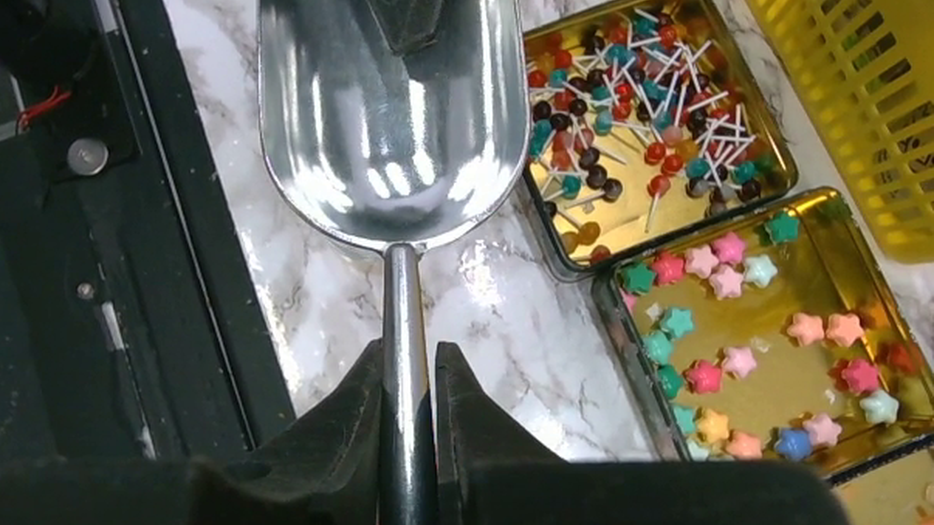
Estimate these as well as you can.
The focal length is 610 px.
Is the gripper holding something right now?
Yes, it is.
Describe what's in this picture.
A gripper holds a shiny metal scoop over a marbled surface, next to a tray of small stick-mounted balls like lollipops, a tray of colourful star-shaped pieces and a perforated basket.
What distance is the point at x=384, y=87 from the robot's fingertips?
6.4 centimetres.
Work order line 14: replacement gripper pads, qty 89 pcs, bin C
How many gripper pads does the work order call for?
89 pcs
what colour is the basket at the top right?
The basket is yellow.
